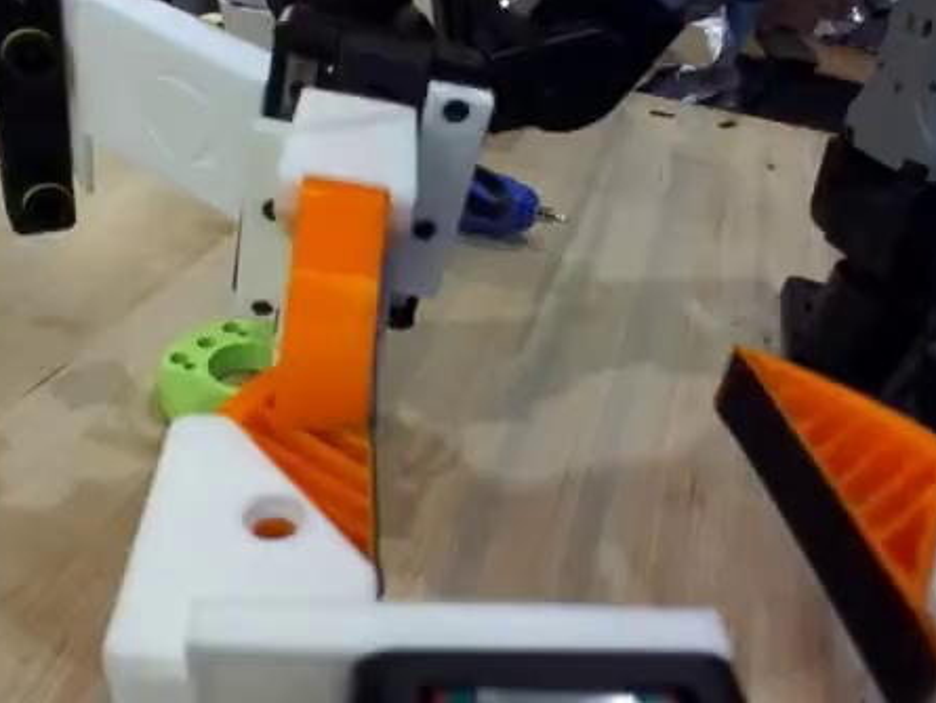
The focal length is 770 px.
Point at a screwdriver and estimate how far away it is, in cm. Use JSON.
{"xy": [505, 209], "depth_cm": 56.6}
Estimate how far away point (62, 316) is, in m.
0.466
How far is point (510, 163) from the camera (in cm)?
71.3
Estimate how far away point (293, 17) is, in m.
0.222
